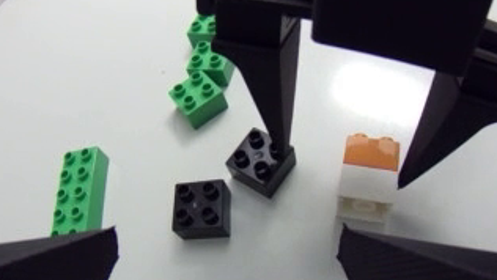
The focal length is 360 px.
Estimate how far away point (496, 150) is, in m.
0.193
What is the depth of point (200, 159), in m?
0.251
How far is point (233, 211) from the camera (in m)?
0.224
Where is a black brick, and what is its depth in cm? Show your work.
Location: (203, 208)
Edges: (173, 210), (230, 210)
Size in pixels = 230 - 173 = 57 px
True size ≈ 3.4 cm
Distance = focal length · true size / size in pixels = 360 · 3.4 / 57 = 21.5 cm
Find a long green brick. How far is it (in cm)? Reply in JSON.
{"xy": [79, 187], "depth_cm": 23.8}
